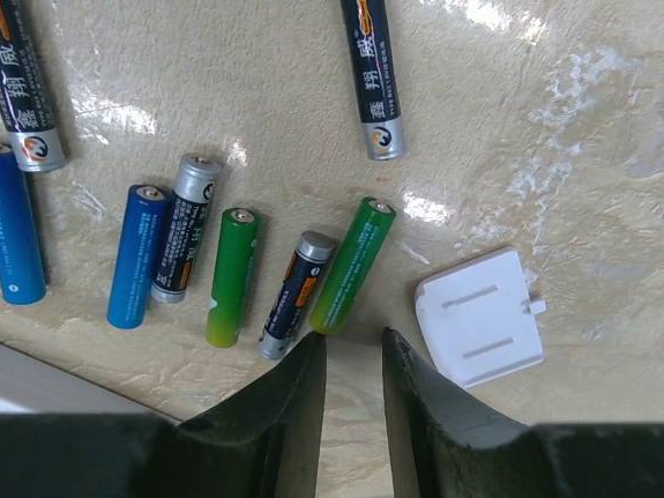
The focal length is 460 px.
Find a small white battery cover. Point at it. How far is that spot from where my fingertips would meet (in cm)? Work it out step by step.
Where the fingertips would meet: pixel (351, 339), depth ≈ 14.9 cm
Small white battery cover: pixel (479, 316), depth ≈ 14.5 cm
Forward = object depth - fingertip depth = 14.5 - 14.9 = -0.4 cm
Right of the fingertips ≈ 4.1 cm
Down from the fingertips ≈ -0.8 cm
Distance = sqrt(forward^2 + right^2 + down^2) = sqrt((-0.4)^2 + 4.1^2 + (-0.8)^2) = 4.2 cm
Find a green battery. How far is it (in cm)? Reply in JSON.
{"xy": [351, 266], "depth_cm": 12.4}
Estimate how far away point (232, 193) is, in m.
0.121
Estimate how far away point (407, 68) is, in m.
0.108
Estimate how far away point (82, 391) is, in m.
0.148
